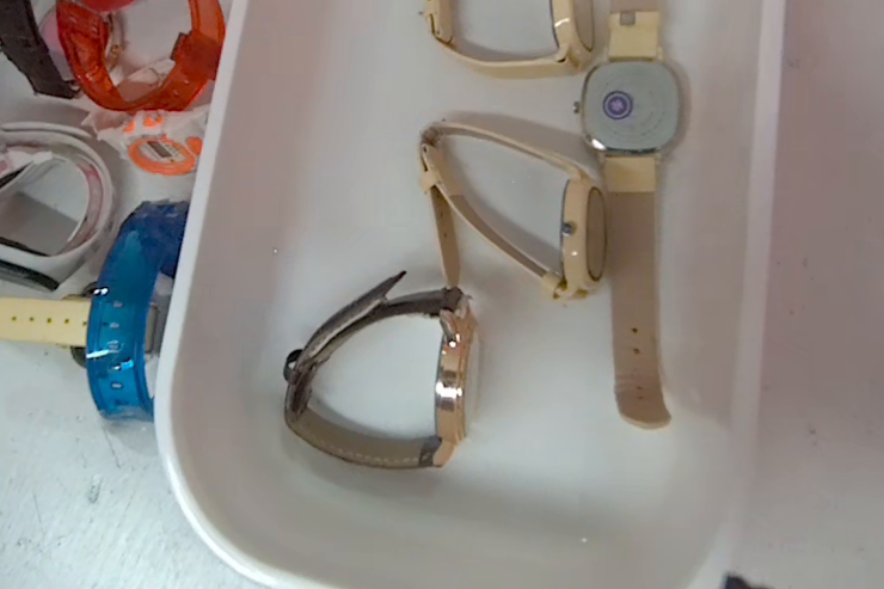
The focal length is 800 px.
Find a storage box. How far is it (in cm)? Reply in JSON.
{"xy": [544, 543], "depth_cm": 26.0}
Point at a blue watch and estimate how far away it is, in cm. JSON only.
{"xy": [123, 319], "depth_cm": 25.7}
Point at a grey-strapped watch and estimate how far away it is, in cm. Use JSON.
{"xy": [453, 367], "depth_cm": 25.8}
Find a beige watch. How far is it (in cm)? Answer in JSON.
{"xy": [628, 106], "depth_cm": 28.4}
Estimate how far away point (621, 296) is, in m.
0.27
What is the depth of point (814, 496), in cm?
25.0
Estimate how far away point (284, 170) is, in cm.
30.2
